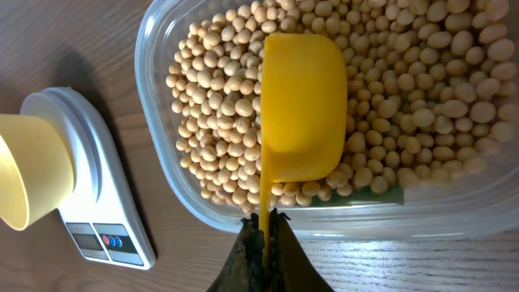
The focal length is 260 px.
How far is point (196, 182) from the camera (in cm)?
13.9
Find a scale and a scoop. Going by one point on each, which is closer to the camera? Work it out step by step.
Scale: pixel (98, 211), depth ≈ 29.5 cm
Scoop: pixel (303, 82), depth ≈ 9.3 cm
Compare the depths: 9.3 < 29.5
Closer to the camera: scoop
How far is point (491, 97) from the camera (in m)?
0.089
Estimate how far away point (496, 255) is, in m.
0.139
